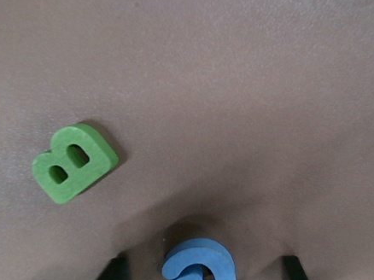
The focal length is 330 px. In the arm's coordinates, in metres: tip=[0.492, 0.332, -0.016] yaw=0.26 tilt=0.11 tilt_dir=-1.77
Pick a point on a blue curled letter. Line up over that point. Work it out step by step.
Blue curled letter: pixel (199, 273)
Going straight down, the gripper lands at: (204, 268)
Offset right in the picture ~ -0.001 m
Offset up in the picture ~ 0.007 m
Picture right, in the arm's axes = (cos(yaw), sin(yaw)) = (cos(0.26), sin(0.26)) = (0.966, 0.257)
Picture up, in the arm's axes = (-sin(yaw), cos(yaw)) = (-0.257, 0.966)
Move = offset right * picture right + offset up * picture up = -0.001 * (0.966, 0.257) + 0.007 * (-0.257, 0.966) = (-0.003, 0.007) m
Target = tip + move = (0.492, 0.332) + (-0.003, 0.007) = (0.489, 0.339) m
Distance to move = sqrt((-0.003)**2 + 0.007**2) = 0.008 m
Lined up already (within 0.02 m)? 0.008 < 0.02, so yes
